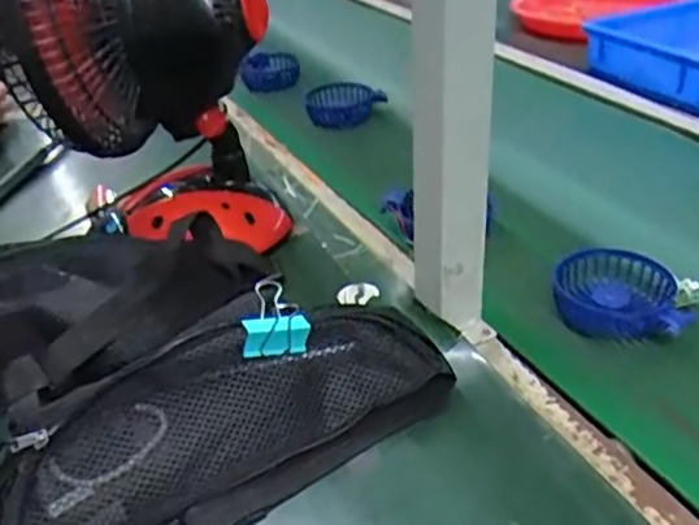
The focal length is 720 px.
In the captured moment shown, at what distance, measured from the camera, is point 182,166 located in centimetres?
69.7

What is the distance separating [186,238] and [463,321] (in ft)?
0.76

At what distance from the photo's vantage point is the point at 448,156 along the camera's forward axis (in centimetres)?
47.1

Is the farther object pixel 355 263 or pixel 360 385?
pixel 355 263

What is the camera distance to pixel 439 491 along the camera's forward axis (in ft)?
1.43

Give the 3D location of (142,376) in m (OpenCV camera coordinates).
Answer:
(-0.123, 0.068, 0.430)

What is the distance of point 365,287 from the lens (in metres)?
0.61

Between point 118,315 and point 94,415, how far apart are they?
0.11 metres

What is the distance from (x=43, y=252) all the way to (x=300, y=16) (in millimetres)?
682

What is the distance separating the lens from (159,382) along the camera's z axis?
43.3 cm

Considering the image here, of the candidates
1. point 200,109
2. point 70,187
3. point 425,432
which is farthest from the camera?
point 70,187

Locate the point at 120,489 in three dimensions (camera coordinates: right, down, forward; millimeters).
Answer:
(-133, 132, 421)

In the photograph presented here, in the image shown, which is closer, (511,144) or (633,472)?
(633,472)

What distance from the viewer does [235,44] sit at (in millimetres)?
598

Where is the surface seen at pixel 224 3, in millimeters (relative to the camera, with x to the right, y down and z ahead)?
(-97, -201, 562)

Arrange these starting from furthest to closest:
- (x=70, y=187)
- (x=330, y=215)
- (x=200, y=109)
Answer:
(x=70, y=187) > (x=330, y=215) > (x=200, y=109)

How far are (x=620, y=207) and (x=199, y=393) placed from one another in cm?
44.8

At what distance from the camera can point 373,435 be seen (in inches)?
18.51

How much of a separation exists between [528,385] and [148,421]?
25.4 centimetres

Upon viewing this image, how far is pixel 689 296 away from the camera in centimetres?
56.7

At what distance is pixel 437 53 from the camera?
43.2 cm

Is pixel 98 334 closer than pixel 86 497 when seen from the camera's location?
No

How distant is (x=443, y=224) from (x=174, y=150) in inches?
11.34
